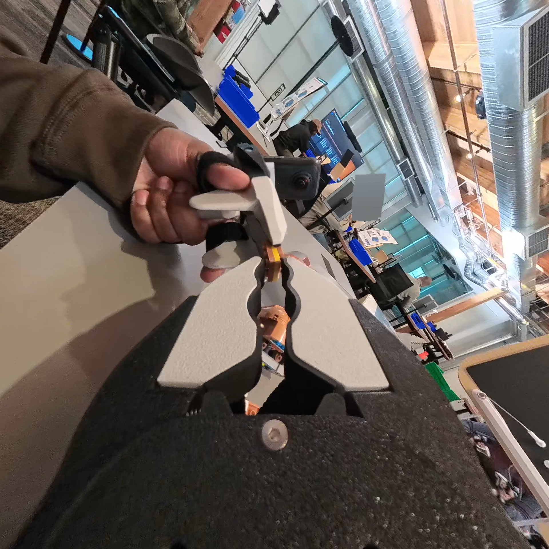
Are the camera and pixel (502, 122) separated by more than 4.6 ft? yes
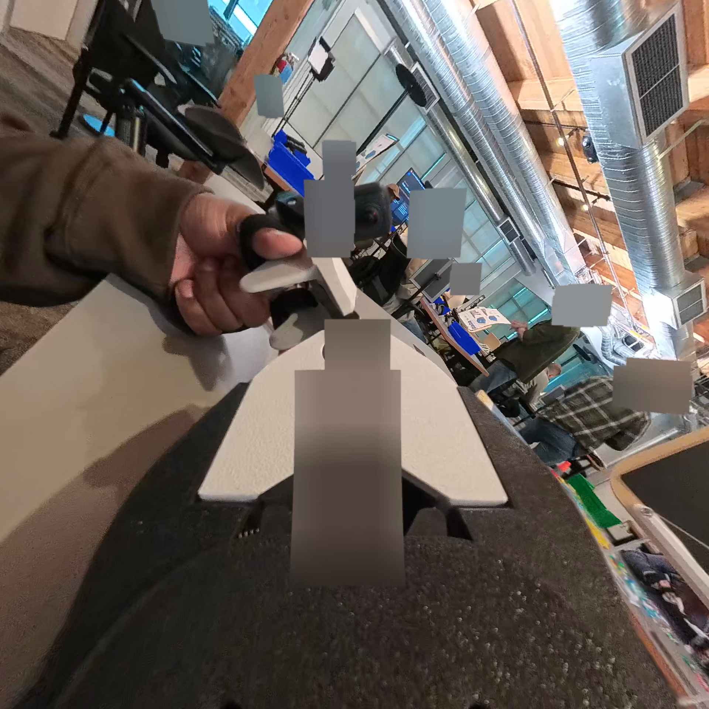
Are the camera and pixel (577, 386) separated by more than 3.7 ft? yes
